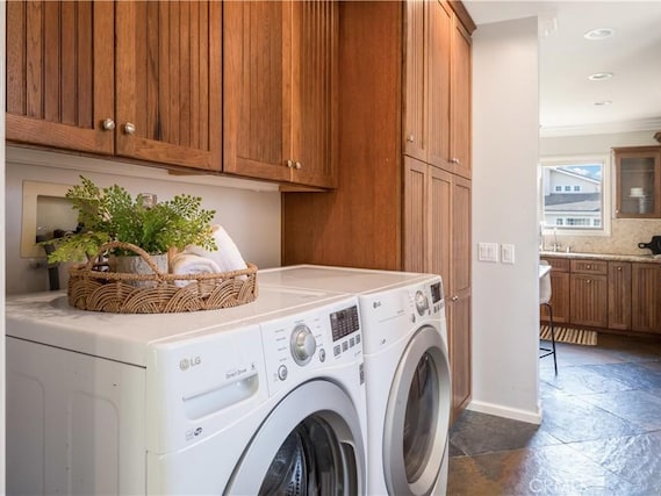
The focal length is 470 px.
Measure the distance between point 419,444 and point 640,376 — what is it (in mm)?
3093

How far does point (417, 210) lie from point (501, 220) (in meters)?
1.02

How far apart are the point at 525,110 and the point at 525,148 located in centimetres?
22

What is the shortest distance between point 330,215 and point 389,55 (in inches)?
29.1

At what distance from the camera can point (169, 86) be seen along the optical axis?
1.25 metres

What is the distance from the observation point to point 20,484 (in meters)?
0.89

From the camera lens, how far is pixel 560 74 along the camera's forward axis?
155 inches

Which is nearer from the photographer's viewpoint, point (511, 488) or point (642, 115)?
point (511, 488)

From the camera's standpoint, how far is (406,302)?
1472mm

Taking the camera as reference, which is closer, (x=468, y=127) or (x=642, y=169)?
(x=468, y=127)

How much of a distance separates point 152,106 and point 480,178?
2257mm

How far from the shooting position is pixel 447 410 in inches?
69.6

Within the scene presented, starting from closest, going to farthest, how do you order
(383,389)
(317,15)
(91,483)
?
(91,483) < (383,389) < (317,15)

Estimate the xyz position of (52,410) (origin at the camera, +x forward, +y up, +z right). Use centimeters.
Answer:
(85, -29, -50)

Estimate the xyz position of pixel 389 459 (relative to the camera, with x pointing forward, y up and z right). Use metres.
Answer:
(1.30, -0.59, 0.17)

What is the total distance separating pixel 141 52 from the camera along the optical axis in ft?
3.86

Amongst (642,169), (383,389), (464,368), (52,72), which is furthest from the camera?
(642,169)

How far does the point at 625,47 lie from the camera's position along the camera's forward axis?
329 centimetres

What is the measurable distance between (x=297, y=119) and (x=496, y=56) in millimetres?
1727

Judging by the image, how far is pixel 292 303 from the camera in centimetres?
113

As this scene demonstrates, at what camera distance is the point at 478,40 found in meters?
2.91

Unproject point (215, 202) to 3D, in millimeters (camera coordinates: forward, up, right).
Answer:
(1859, 180, -457)
